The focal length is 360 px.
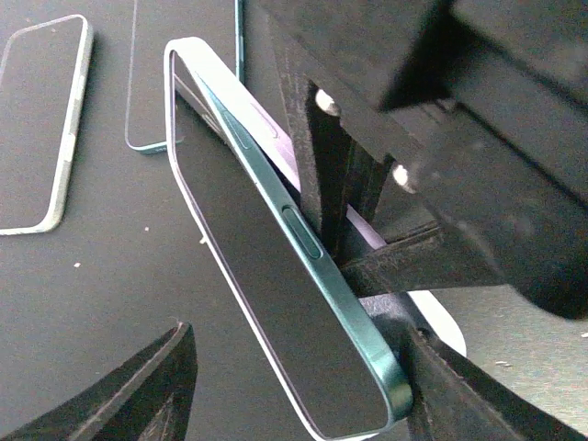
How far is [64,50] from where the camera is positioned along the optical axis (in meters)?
0.239

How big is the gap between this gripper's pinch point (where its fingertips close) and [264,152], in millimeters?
57

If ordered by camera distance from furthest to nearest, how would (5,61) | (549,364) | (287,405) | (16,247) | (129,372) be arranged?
(5,61)
(16,247)
(287,405)
(549,364)
(129,372)

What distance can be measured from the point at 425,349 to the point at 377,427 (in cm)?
3.4

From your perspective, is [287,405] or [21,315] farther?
[21,315]

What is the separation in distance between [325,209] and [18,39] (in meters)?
0.295

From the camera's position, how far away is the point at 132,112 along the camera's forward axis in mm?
209

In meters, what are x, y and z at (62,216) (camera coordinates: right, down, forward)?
(-0.136, -0.004, 0.209)

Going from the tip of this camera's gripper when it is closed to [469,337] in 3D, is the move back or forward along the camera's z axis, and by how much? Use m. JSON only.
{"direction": "forward", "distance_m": 0.039}

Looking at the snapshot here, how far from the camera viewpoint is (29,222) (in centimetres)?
20.8

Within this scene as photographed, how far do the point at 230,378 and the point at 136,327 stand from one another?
0.183 feet

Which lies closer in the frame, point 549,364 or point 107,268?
point 549,364

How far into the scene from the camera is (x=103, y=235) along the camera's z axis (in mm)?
197

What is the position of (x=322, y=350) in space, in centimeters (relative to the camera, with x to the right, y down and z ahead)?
(0.8, 3.7, 10.4)

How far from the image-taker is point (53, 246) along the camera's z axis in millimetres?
205

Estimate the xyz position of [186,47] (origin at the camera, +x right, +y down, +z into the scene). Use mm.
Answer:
(-37, -60, 122)

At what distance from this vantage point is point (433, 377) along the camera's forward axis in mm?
69

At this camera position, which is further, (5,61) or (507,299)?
(5,61)

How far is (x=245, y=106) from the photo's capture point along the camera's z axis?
0.111m

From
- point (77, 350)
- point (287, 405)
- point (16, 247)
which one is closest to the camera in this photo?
point (287, 405)

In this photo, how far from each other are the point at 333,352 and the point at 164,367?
47mm

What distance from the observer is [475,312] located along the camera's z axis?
0.137 metres

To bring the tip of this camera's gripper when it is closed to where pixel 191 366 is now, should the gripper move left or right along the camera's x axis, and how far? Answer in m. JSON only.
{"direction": "left", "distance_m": 0.024}

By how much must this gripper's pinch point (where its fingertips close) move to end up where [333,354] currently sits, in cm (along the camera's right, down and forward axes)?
(1.0, 0.3, 0.4)

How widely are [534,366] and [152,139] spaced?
0.672 feet

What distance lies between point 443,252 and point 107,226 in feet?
0.615

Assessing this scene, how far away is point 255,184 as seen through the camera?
0.350 ft
